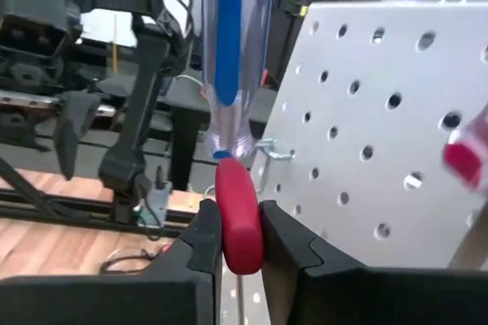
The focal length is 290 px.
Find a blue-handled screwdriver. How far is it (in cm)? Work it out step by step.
Location: (226, 62)
Edges: (203, 79), (260, 79)
Size in the image = 260 − 203 = 57 px
Actual size ≈ 2.7 cm
Depth = focal length × actual size ÷ size in the image = 290 × 2.7 ÷ 57 = 13.7 cm
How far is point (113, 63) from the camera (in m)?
2.915
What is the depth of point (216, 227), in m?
0.082
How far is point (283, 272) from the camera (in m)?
0.068
